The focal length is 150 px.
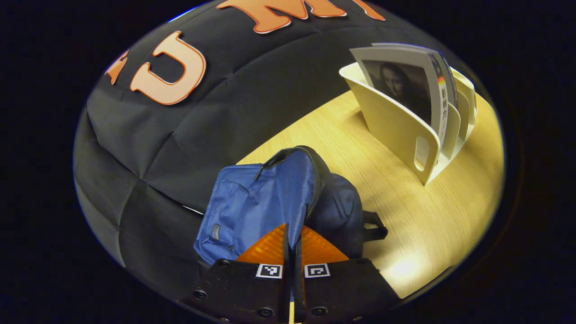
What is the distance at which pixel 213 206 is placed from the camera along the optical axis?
37.6cm

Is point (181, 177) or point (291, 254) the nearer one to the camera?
point (291, 254)

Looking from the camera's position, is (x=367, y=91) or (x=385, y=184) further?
(x=385, y=184)

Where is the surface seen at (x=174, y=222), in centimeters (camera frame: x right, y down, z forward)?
(-47.7, 27.7, 43.0)

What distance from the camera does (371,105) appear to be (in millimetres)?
217

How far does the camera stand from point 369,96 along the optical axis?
0.632 ft

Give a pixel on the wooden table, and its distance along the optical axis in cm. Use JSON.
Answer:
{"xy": [404, 211], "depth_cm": 19.9}

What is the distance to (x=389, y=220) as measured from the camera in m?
0.210

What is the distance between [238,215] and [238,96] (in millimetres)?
431

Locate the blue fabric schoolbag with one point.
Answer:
[270, 198]

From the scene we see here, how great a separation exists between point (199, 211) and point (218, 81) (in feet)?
2.135

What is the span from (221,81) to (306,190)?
1.549 ft

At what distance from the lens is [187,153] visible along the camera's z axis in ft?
1.846

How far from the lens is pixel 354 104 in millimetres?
439

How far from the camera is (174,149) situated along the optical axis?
51.5cm

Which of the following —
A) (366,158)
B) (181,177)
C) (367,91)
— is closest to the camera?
(367,91)

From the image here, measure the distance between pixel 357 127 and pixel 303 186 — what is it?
13.75 inches

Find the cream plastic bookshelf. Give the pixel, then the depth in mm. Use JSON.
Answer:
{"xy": [395, 125], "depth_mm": 178}

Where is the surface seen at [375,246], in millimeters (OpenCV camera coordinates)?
(173, 179, 197)

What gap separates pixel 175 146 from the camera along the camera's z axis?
1.682 feet
